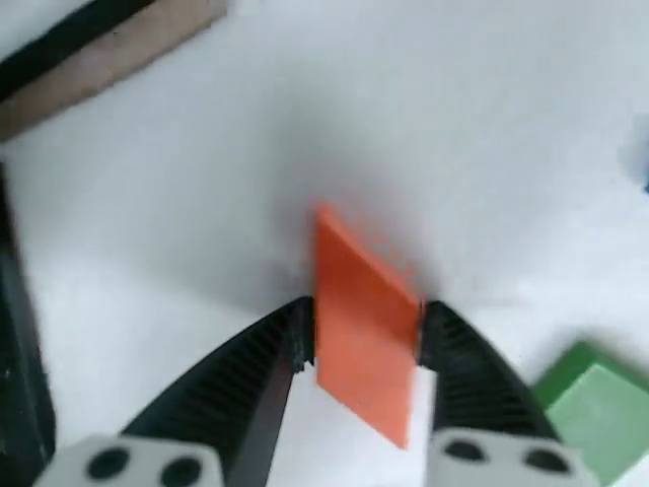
What's the distance from my viewpoint to the green square near column 598, row 407? [cm] -> ~12.5 cm
Point column 439, row 163 and point column 495, row 107: distance? [cm] -> ~1.7 cm
What's the camera depth reading for the brown strip near column 113, row 52? [cm] -> ~10.3 cm
